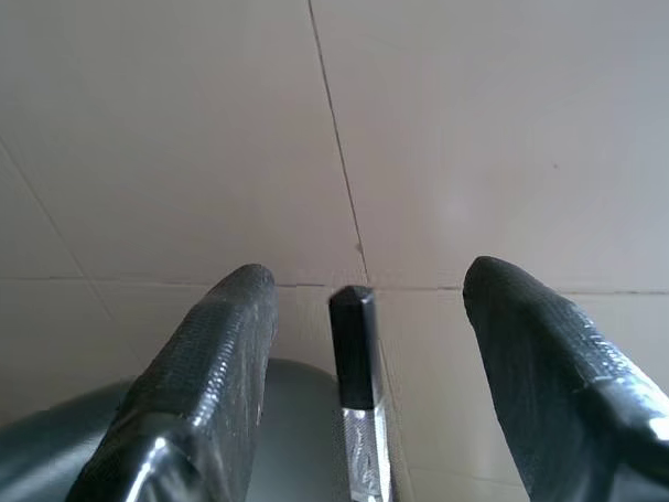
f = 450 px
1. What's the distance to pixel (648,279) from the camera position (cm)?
Roughly 25.9 centimeters.
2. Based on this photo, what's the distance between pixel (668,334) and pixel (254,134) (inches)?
Roughly 11.2 inches.
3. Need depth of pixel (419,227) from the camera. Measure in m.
Roughly 0.280 meters.
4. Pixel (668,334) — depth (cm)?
Roughly 27.8 centimeters.
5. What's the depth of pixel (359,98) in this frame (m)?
Roughly 0.240 meters.
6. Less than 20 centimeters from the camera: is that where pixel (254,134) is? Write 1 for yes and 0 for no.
0
